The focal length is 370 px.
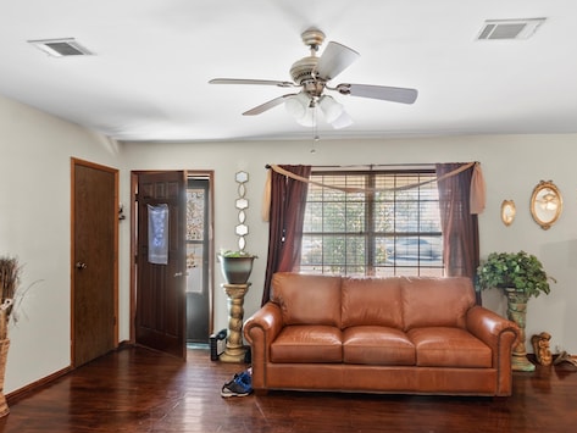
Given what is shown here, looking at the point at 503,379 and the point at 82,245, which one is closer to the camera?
the point at 503,379

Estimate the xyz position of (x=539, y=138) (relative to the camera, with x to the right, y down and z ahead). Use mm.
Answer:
(2840, -882, 3944)

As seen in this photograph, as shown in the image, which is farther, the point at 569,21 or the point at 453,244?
the point at 453,244

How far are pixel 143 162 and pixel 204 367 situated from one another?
2.55 m

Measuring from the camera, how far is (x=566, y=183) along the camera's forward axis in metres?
3.87

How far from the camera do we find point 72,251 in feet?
13.0

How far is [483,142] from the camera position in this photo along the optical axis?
4062 mm

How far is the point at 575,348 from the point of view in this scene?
148 inches

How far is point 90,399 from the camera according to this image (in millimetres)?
3239

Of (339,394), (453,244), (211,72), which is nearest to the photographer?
(211,72)

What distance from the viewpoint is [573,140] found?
387 centimetres

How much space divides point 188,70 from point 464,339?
3.04 metres

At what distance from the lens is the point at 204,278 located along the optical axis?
4941 mm

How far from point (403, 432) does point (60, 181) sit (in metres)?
3.79

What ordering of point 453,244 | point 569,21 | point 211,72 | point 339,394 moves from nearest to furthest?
point 569,21 → point 211,72 → point 339,394 → point 453,244

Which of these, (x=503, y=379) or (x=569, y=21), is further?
(x=503, y=379)

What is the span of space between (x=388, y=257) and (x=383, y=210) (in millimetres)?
567

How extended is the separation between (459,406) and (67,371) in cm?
372

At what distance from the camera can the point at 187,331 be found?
4.59m

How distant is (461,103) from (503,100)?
0.33 m

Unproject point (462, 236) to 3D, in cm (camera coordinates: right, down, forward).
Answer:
(196, 22, 397)

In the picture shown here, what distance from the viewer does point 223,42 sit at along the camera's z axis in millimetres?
2184

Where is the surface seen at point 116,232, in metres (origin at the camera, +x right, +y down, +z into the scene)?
(-2.04, 0.20, 4.63)
